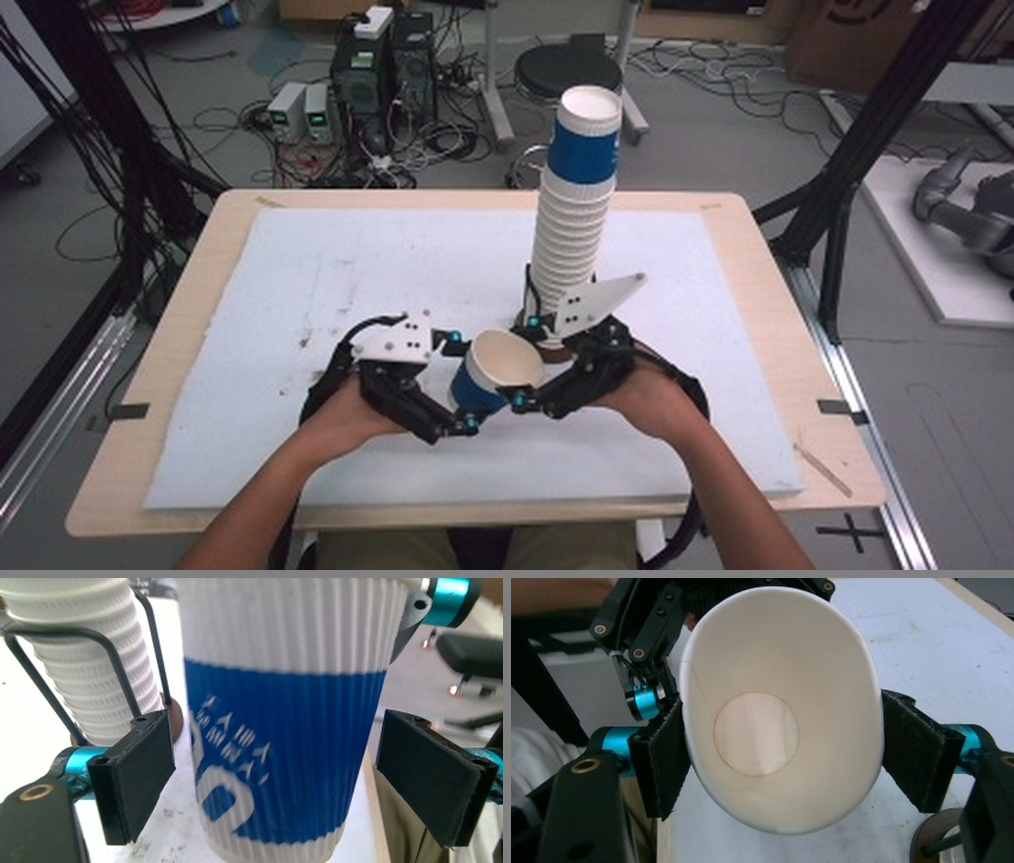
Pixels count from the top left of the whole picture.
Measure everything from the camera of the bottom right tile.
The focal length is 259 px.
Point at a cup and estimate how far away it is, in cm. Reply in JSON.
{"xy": [778, 707], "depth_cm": 16.4}
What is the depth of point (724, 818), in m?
0.230
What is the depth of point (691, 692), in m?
0.096
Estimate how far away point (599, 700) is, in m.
1.177
